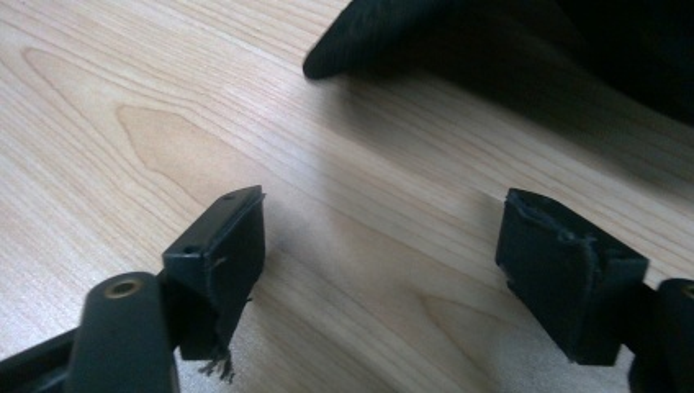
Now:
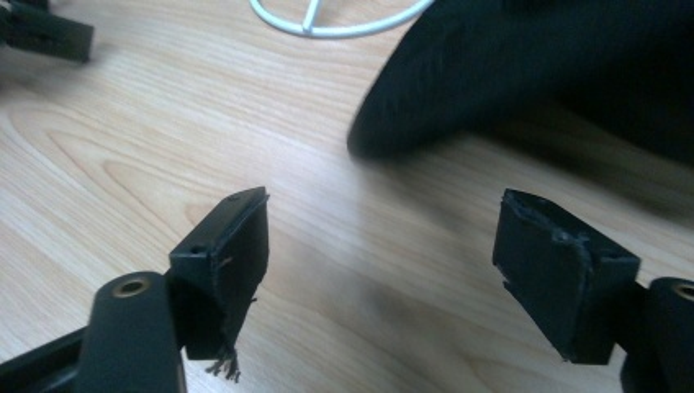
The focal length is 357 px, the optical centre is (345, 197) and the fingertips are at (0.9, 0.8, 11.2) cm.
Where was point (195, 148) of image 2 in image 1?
[138, 45]
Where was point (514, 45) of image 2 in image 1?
out of view
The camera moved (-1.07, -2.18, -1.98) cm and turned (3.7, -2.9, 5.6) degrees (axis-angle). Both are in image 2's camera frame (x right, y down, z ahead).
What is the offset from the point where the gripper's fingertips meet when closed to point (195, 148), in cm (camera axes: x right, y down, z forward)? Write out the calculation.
In image 1: (138, 45)
Lens distortion: small
Corrected for the turn = (138, 45) rotated by (-3.7, 2.9, -5.6) degrees = (154, 94)
Parallax in y = 94 - 148 = -54 px
Pixels from centre = 94 - 197 = -103 px
Depth = (focal length * move down - pixels from centre * move ahead) / parallax = (357 * (-2.18) - (-103) * (-1.98)) / (-54) = (-778.26 - 203.94) / (-54) = -982.2 / (-54) = 18.2 cm
Right of the camera = (x - centre x) * depth / focal length = (195 - 345) * 18.2 / 357 = -7.6 cm
Down from the camera = (y - centre y) * depth / focal length = (148 - 197) * 18.2 / 357 = -2.5 cm
From the fingertips = (right, down, depth) - fingertips = (-7.6, -2.5, 18.2) - (0.9, 0.8, 11.2) = (-8.5, -3.3, 7.0) cm
Would the fingertips close on that exact spot? no
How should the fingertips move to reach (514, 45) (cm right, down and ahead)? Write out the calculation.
In image 1: out of view, so can't triangulate
Estimated depth ~ 10.6 cm
Right of the camera = (x - centre x) * depth / focal length = (514 - 345) * 10.6 / 357 = 5.0 cm
Down from the camera = (y - centre y) * depth / focal length = (45 - 197) * 10.6 / 357 = -4.5 cm
From the fingertips = (right, down, depth) - fingertips = (5.0, -4.5, 10.6) - (0.9, 0.8, 11.2) = (4.1, -5.3, -0.6) cm
Would the fingertips close on that exact spot? no
